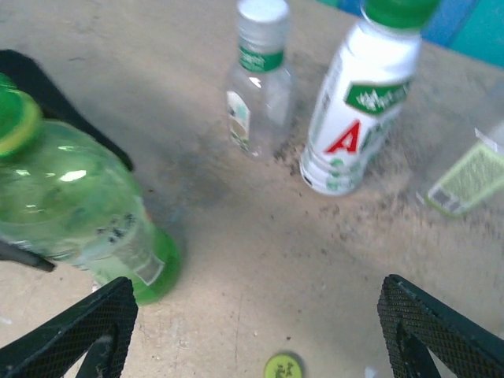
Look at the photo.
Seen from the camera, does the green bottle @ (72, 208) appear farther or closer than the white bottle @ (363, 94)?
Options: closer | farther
closer
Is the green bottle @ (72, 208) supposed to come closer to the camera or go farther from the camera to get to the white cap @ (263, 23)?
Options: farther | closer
farther
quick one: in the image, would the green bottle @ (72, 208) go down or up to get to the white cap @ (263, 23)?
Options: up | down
up
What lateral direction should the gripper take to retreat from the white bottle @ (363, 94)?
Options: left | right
left
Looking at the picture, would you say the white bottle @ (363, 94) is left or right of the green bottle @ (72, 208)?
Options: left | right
right
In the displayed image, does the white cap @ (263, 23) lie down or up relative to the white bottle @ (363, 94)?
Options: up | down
up
